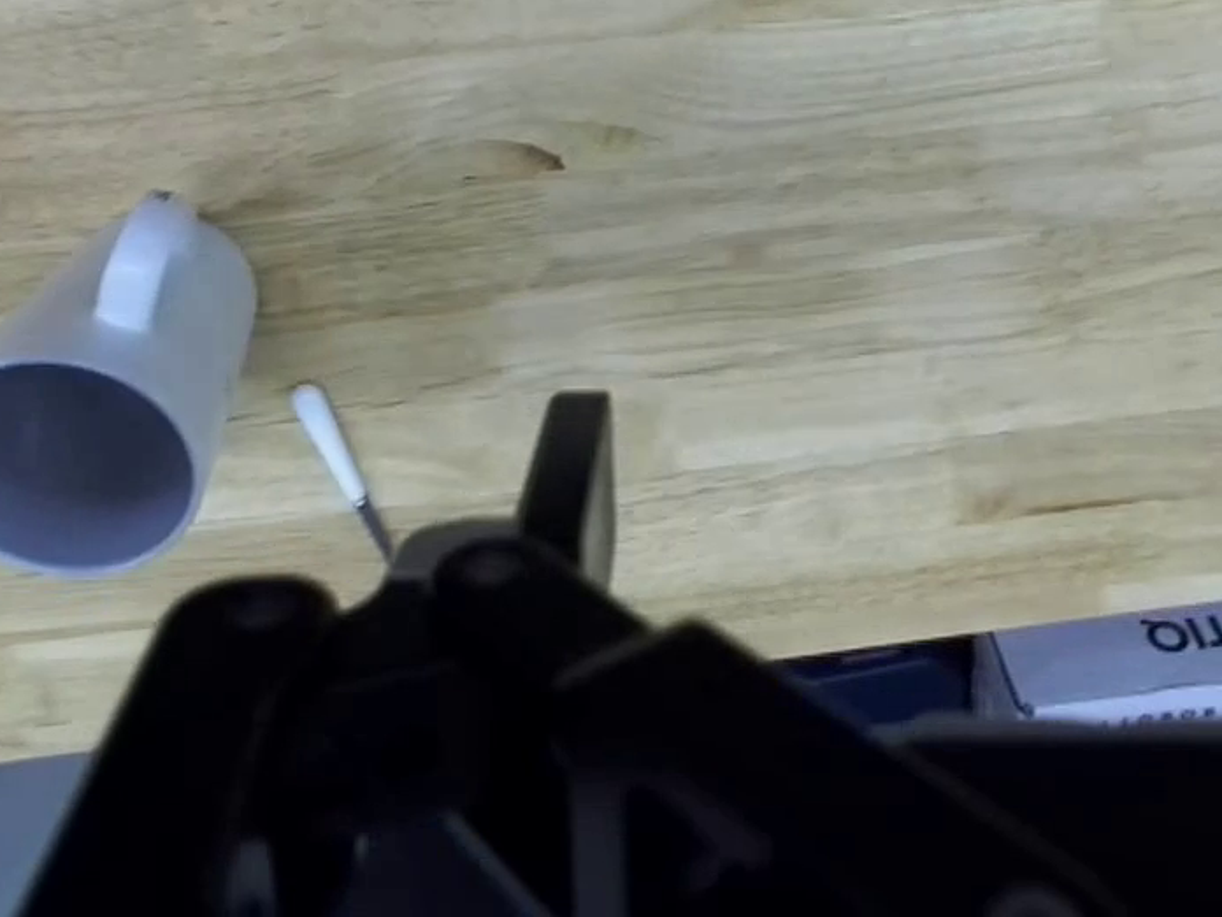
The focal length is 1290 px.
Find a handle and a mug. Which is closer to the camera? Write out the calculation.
Handle: pixel (160, 225), depth ≈ 40.9 cm
Mug: pixel (65, 440), depth ≈ 46.7 cm
Compare the depths: 40.9 < 46.7
Closer to the camera: handle
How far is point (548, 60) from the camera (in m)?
0.489
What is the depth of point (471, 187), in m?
0.509
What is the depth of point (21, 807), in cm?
130.3
